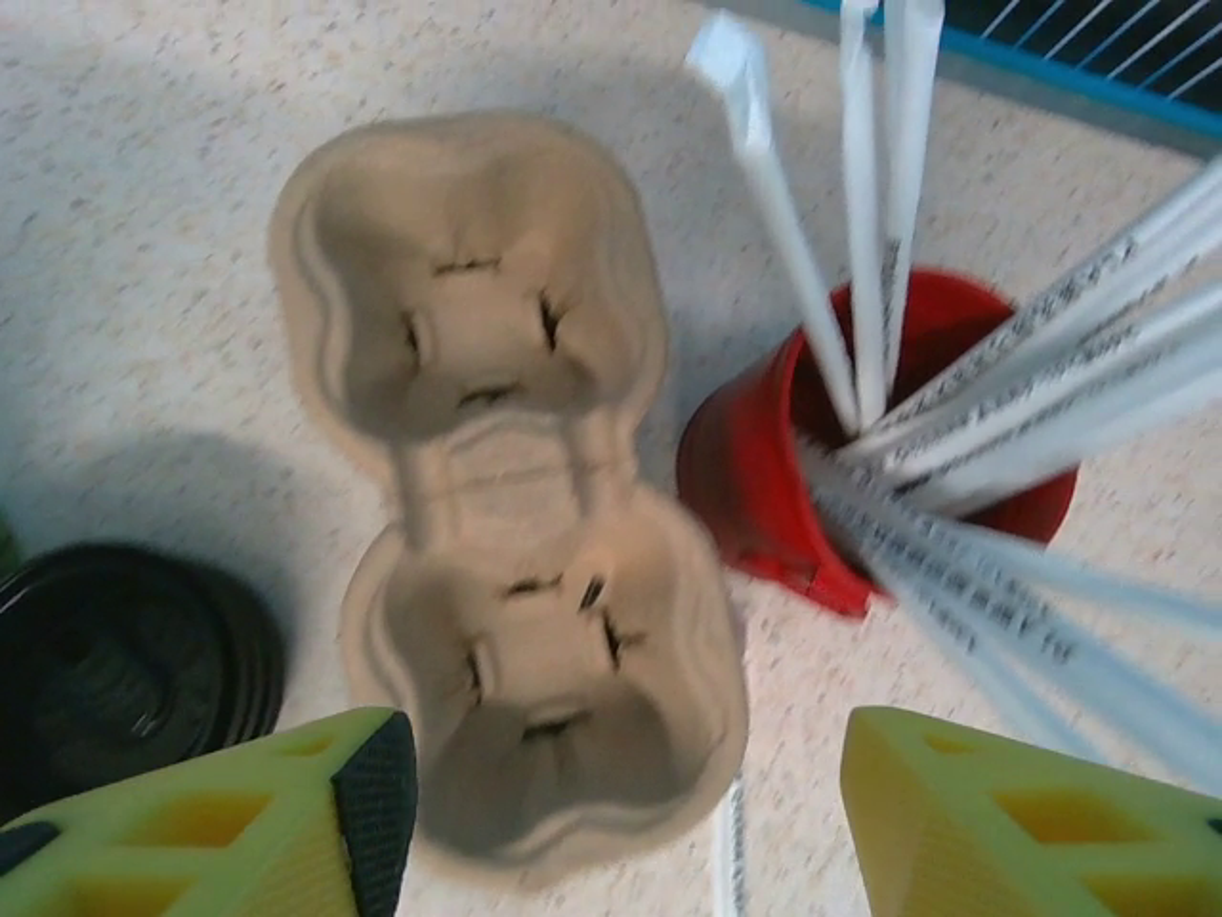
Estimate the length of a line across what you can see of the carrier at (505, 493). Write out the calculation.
Real span ≈ 21.1 cm
Edges: (421, 118), (590, 866)
Span in the image = √((590 - 421)² + (866 - 118)²) = 767 px
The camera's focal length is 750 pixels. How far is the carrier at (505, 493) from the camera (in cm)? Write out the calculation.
Depth = focal length · real span / span in the image = 750 · 21.1 / 767 = 20.6 cm
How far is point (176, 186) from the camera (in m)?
0.297
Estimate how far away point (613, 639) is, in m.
0.241
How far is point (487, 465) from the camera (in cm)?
20.3
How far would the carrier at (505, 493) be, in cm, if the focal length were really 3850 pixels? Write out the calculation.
Depth = focal length · real span / span in the image = 3850 · 21.1 / 767 = 105.9 cm
